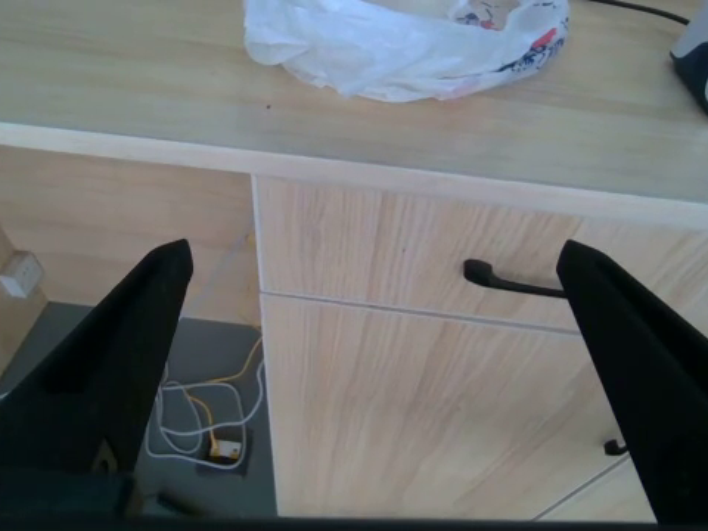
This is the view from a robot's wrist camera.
Q1. depth of the surface at x=62, y=251
Measure in meters. Leave out the unit.
A1. 1.162

Q2. i need the depth for the drawers located at x=463, y=266
Measure in meters. Leave out the unit.
A2. 0.386

Q3. Could you estimate how far the surface at x=86, y=226 is from the camera, in meters? Leave out the unit.
A3. 1.092

Q4. What's the depth of the surface at x=344, y=179 in this frame, in meters? Leave out the unit.
A4. 0.328

Q5. Give the depth of the surface at x=636, y=313 relative to the camera. Measure in meters. Leave out the unit.
A5. 0.102

Q6. Please tell me the depth of the surface at x=235, y=30 as seen from the camera. Measure in meters. Leave out the unit.
A6. 0.434

Q7. Give the depth of the surface at x=581, y=357 relative to the camera. Measure in meters. Leave out the unit.
A7. 0.472

